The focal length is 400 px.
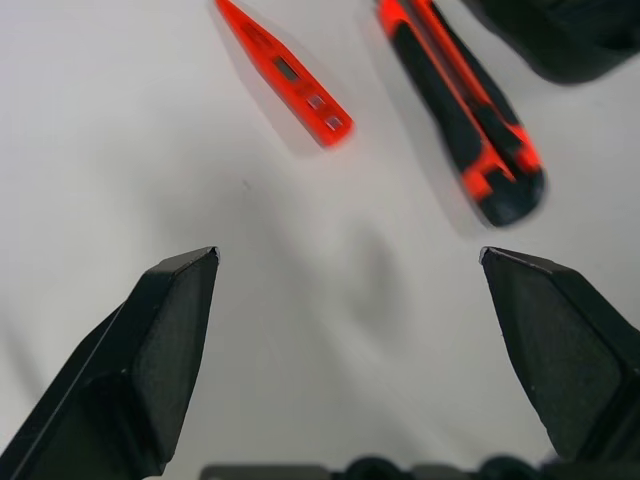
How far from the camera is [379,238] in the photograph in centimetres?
16.2

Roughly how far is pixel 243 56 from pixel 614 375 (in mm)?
160

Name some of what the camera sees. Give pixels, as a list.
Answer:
- counter (151, 149)

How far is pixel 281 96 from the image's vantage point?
0.162 metres

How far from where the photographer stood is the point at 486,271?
10.4 centimetres

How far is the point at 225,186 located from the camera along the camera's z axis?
0.514 ft

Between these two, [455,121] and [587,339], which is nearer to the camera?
[587,339]

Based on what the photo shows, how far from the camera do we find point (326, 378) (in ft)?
0.496

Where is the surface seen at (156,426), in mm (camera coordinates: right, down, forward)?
(-27, 30, 65)

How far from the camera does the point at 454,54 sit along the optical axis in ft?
0.563

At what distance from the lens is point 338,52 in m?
0.171

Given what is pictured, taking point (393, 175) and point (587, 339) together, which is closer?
point (587, 339)

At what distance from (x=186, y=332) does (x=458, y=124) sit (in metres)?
0.141

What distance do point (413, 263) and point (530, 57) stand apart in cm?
11.5

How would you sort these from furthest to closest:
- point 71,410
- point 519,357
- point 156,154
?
point 156,154, point 519,357, point 71,410

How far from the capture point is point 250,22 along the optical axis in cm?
15.6

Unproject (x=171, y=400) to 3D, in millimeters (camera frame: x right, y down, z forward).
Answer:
(-27, 29, 72)

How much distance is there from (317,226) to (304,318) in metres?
0.037
